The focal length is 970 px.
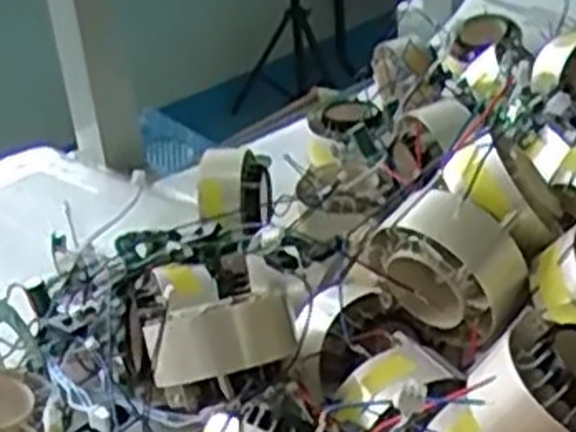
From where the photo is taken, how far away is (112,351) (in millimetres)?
504

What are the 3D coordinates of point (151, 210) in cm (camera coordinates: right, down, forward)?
(-9.6, -0.4, 67.7)

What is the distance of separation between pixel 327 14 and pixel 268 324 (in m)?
2.46

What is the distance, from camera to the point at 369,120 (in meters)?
0.71

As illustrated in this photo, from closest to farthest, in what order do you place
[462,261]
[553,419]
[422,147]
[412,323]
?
[553,419], [462,261], [412,323], [422,147]

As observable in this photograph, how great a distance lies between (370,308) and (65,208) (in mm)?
328

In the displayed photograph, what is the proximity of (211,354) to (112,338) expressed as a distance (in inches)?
4.95

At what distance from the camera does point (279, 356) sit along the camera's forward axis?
40.7 centimetres

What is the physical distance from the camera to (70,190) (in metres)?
0.74

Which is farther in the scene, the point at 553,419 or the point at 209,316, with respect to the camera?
the point at 209,316

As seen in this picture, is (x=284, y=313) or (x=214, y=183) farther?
(x=214, y=183)

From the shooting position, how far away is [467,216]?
1.309 ft

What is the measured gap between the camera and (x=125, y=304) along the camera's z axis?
502 millimetres

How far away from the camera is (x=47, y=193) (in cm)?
74.2

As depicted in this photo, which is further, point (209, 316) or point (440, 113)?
point (440, 113)

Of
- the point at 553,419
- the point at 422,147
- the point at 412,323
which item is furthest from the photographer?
the point at 422,147

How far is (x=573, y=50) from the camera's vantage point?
62.9 centimetres

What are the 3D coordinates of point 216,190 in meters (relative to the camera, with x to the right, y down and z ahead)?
(-0.043, -0.015, 0.575)

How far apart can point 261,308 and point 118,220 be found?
0.895 ft

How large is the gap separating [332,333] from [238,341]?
60 mm

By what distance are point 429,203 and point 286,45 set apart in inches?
94.76

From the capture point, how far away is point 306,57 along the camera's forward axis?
277.3 centimetres

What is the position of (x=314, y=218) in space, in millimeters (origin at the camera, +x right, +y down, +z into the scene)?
(16, 2, 591)
